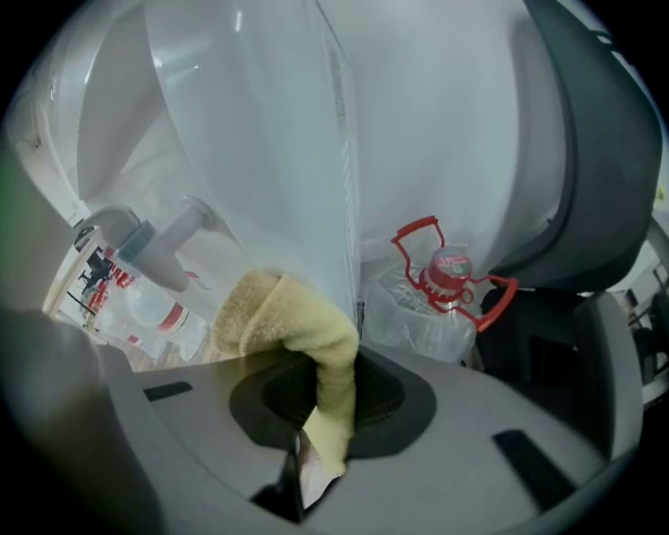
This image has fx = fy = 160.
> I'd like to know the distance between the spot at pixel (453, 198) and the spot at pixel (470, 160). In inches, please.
3.2 inches
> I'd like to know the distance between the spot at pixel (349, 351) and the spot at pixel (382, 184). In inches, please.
11.7 inches
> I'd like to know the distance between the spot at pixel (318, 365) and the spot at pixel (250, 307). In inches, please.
2.0 inches
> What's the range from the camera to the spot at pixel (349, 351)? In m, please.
0.085 meters
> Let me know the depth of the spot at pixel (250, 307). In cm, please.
8.2 centimeters
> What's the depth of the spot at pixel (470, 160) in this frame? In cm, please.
20.6 centimeters
